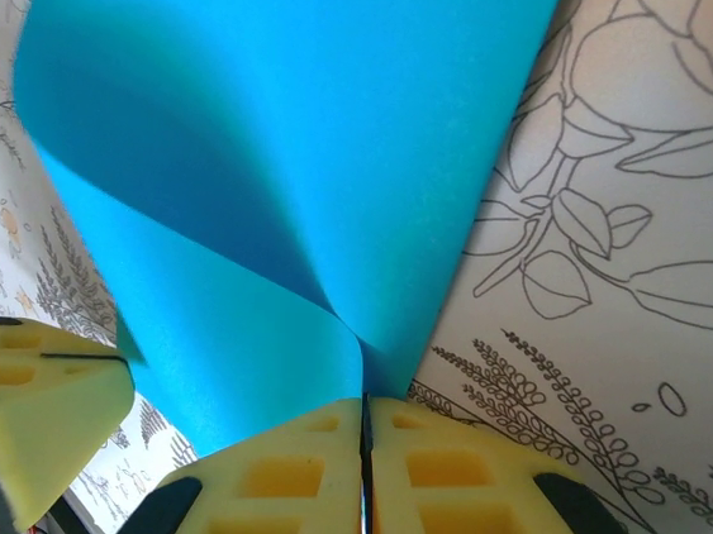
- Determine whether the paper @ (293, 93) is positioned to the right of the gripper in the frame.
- no
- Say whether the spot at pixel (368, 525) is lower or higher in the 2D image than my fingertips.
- lower
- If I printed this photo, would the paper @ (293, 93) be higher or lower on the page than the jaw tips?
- higher
